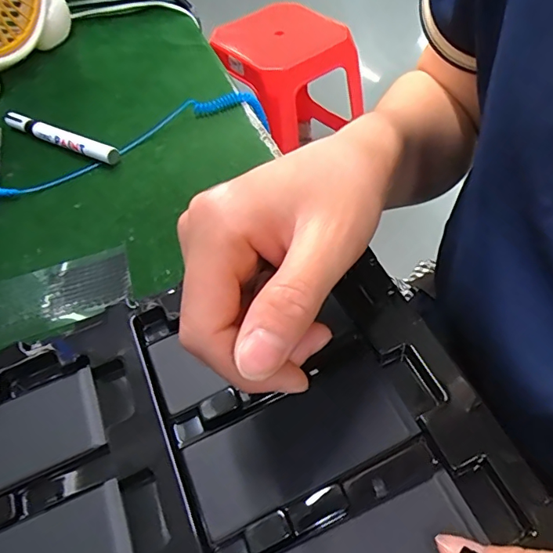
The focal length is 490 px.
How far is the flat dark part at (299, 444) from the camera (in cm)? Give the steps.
Opposite edges: (196, 496), (395, 387)
Physical size across the view ~ 10.3 cm
Size in the image = sqrt((395 - 196)**2 + (496 - 387)**2) = 227 px
Depth = focal length * physical size / size in the image = 490 * 10.3 / 227 = 22.2 cm
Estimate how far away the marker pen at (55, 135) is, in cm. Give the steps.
Opposite edges: (3, 116), (120, 159)
Physical size across the view ~ 11.8 cm
Size in the image = sqrt((120 - 3)**2 + (159 - 116)**2) = 125 px
Depth = focal length * physical size / size in the image = 490 * 11.8 / 125 = 46.3 cm
